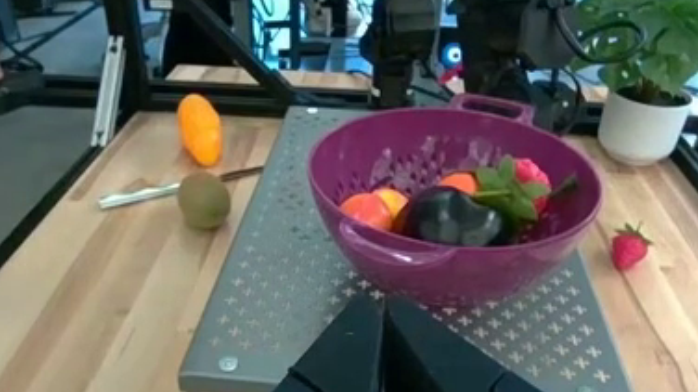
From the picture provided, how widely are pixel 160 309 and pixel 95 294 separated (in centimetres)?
6.4

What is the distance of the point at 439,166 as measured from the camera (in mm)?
375

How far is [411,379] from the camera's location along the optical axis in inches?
3.19

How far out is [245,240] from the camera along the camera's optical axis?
1.236 feet

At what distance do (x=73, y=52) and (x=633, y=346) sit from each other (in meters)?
3.676

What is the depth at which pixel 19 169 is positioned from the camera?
2.489 m

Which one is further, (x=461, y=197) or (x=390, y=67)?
(x=390, y=67)

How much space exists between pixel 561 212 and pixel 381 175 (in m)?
0.110

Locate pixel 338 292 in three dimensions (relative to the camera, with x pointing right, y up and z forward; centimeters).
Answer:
(-0.6, -5.4, 33.8)

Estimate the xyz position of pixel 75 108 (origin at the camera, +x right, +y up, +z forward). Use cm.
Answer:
(-39.9, 12.7, 87.5)

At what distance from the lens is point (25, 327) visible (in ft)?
1.584

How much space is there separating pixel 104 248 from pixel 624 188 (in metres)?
0.583

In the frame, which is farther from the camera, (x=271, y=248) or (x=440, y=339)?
(x=271, y=248)

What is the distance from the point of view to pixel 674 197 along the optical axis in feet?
2.318

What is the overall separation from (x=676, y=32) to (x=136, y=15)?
2.079 feet

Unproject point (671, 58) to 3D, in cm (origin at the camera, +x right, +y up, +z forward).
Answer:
(33.3, 14.2, 63.7)

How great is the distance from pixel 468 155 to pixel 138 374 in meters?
0.291

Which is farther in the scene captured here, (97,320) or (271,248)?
(97,320)

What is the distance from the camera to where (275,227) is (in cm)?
39.0

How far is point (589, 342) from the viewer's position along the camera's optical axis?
0.308 m

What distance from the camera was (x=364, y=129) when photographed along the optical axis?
0.370 metres

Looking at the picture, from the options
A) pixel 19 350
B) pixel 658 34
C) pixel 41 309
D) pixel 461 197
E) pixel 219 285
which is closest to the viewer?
pixel 461 197

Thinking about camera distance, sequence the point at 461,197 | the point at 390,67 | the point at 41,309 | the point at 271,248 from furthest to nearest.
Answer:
1. the point at 390,67
2. the point at 41,309
3. the point at 271,248
4. the point at 461,197
